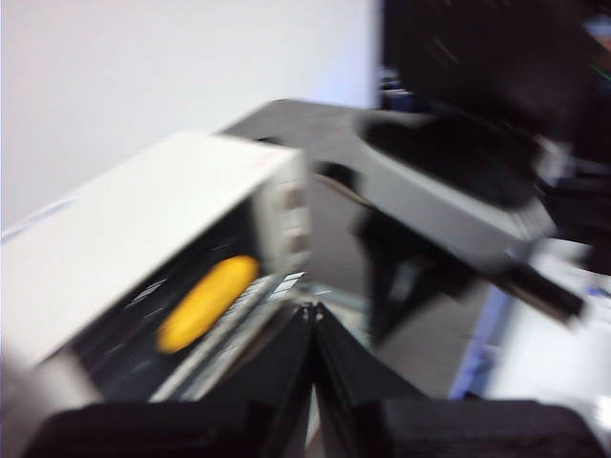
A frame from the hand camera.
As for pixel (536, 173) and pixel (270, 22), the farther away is pixel (270, 22).
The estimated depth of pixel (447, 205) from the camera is 7 inches.
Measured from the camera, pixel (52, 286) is 15 inches away.
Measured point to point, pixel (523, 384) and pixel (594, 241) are 9 inches apart.
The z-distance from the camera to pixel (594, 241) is 23 inches.
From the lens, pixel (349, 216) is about 30 inches away.
